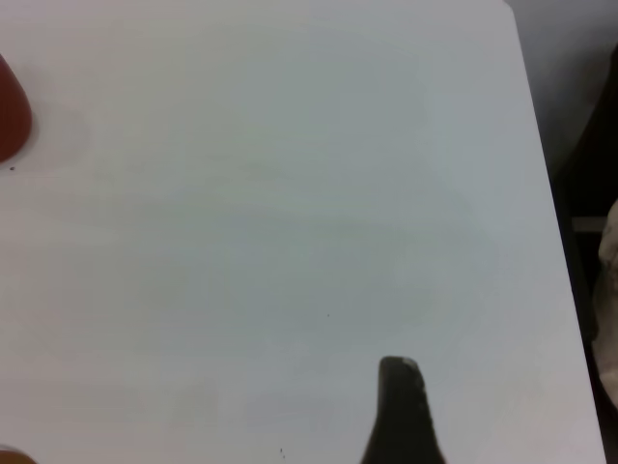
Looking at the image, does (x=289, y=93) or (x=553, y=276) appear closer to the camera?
(x=553, y=276)

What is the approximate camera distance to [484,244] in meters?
0.517

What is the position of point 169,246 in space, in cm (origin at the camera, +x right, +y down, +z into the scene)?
(-11.1, 0.7, 48.8)

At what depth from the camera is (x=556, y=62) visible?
837 mm

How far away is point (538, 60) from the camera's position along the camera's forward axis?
2.747ft

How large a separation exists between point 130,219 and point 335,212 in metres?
0.176

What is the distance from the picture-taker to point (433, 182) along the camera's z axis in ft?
1.792

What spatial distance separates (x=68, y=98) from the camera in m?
0.557

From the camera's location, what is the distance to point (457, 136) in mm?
577

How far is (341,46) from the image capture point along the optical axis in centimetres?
62.6

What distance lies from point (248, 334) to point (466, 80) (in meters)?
0.359

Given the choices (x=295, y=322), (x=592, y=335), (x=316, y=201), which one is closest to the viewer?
(x=295, y=322)

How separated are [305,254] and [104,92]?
0.255m

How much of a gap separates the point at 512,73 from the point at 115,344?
47.9cm

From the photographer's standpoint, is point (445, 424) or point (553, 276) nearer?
point (445, 424)

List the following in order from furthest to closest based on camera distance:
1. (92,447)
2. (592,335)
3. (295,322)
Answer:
(592,335) → (295,322) → (92,447)

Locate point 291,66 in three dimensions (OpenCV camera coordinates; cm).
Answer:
(-1.3, -17.5, 60.5)

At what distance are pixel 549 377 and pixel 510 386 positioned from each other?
3.4 centimetres

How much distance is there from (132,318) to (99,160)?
156 millimetres

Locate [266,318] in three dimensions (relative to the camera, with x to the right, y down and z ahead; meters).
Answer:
(-0.029, 0.064, 0.463)

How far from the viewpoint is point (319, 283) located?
0.483m

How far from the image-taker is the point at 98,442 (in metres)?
0.407

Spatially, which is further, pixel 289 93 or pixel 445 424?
pixel 289 93
